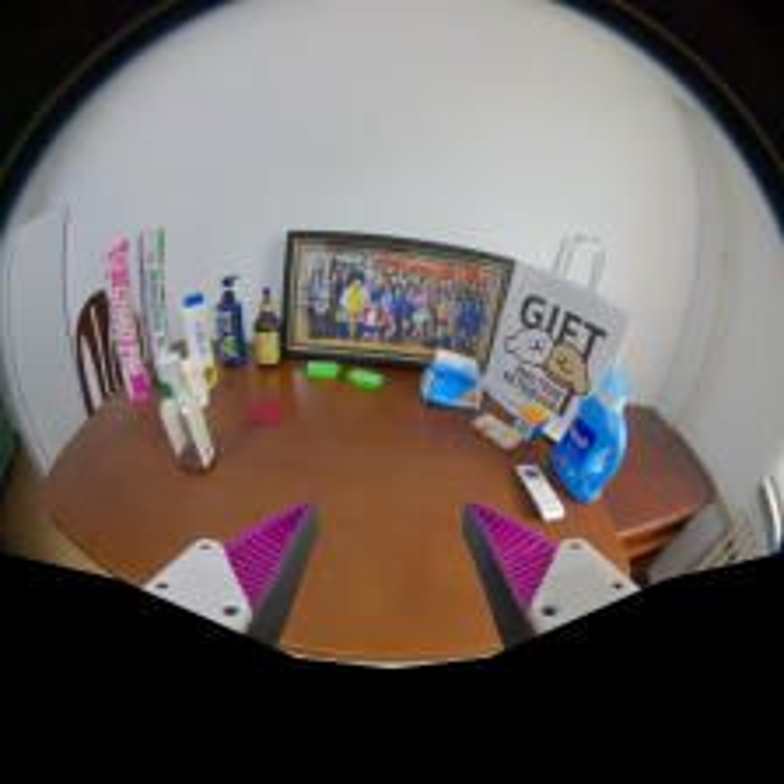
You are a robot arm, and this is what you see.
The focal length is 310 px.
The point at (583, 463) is 7 cm above the work surface.
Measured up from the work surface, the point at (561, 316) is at 27 cm.
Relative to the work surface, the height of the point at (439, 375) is 7 cm.
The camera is 38 cm above the work surface.
